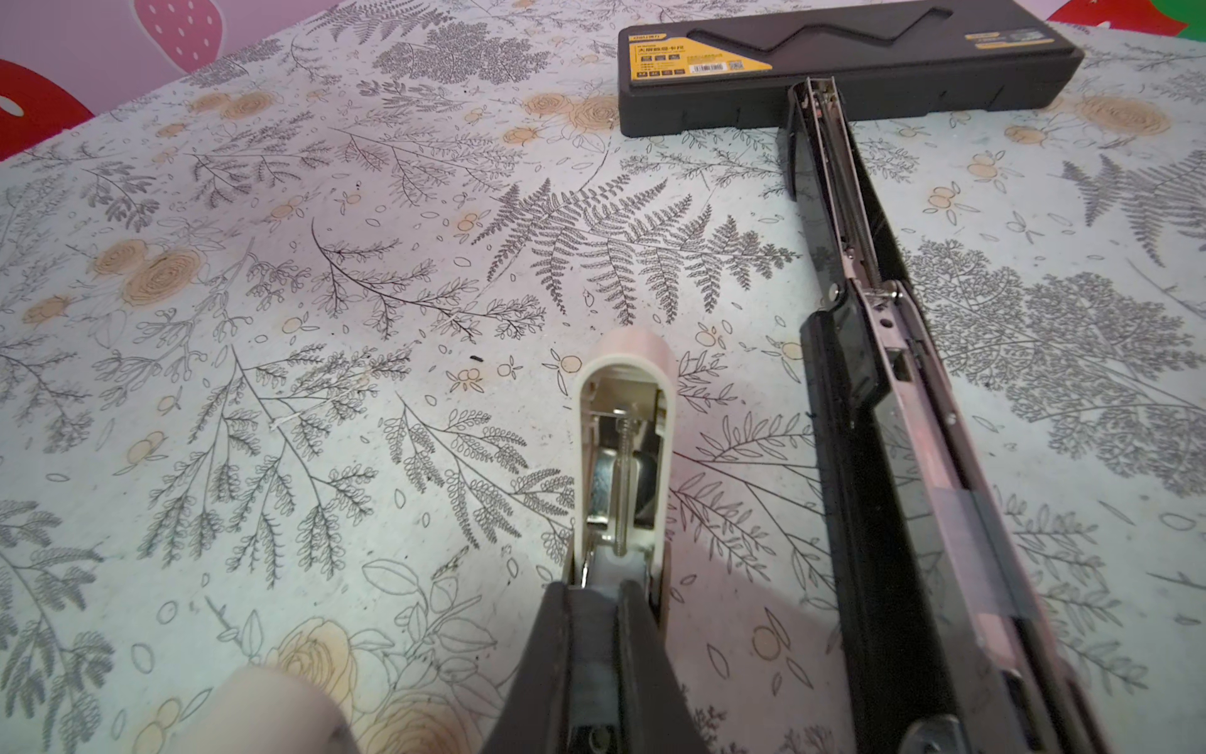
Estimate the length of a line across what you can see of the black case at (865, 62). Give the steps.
Physical size ~ 24.2 cm
Edge pixels: (618, 80), (1076, 47)
Size in the image = sqrt((1076 - 618)**2 + (80 - 47)**2) = 459 px
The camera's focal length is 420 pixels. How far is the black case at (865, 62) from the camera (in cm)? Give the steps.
Depth = focal length * physical size / size in the image = 420 * 24.2 / 459 = 22.1 cm
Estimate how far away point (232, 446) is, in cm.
16.5
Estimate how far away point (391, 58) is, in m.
0.36
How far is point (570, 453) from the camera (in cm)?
15.2
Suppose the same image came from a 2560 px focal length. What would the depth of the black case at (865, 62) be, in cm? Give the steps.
Depth = focal length * physical size / size in the image = 2560 * 24.2 / 459 = 135.0 cm
